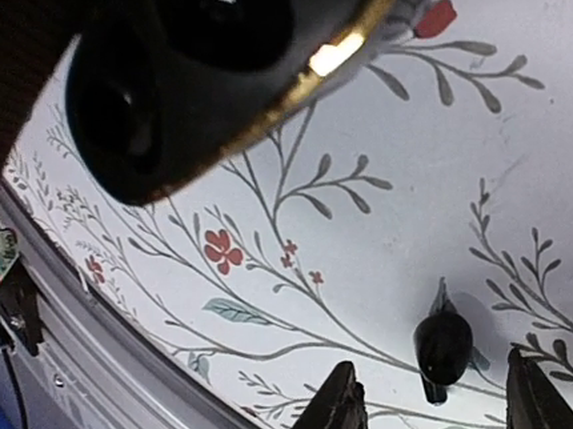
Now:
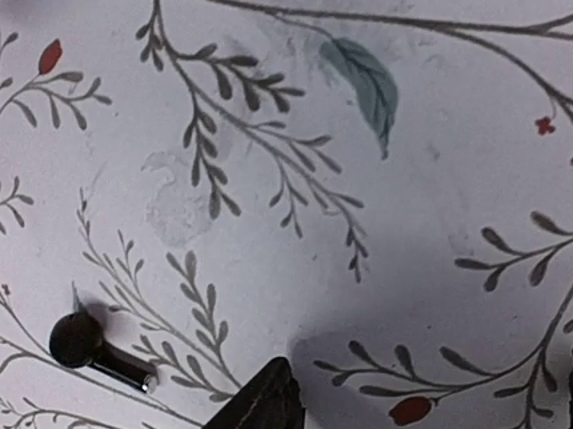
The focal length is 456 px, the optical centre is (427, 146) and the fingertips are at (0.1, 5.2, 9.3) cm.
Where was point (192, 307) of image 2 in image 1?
out of view
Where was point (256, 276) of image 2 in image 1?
out of view
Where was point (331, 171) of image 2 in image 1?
out of view
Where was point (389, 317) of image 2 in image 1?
out of view
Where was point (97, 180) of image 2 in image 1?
[512, 172]
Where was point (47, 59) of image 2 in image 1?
[430, 20]
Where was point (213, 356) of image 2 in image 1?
out of view
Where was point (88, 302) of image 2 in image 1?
[459, 299]
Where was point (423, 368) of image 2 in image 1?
out of view
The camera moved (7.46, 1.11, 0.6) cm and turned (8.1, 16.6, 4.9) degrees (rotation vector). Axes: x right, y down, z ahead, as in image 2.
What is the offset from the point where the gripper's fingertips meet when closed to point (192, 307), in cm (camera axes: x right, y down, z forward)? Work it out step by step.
Match in image 1: out of view, so can't triangulate
Depth ≈ 9.5 cm
Right of the camera ≈ -5.7 cm
Down from the camera ≈ 3.9 cm
From the fingertips = (right, down, depth) - fingertips = (-5.7, 3.9, 9.5) - (0.1, 5.2, 9.3) = (-5.8, -1.3, 0.2) cm
Is that point where the fingertips would close? no
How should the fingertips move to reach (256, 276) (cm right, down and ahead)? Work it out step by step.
Match in image 1: out of view, so can't triangulate
Depth ≈ 9.5 cm
Right of the camera ≈ -3.9 cm
Down from the camera ≈ 2.9 cm
From the fingertips = (right, down, depth) - fingertips = (-3.9, 2.9, 9.5) - (0.1, 5.2, 9.3) = (-4.0, -2.3, 0.2) cm
Is that point where the fingertips would close? no
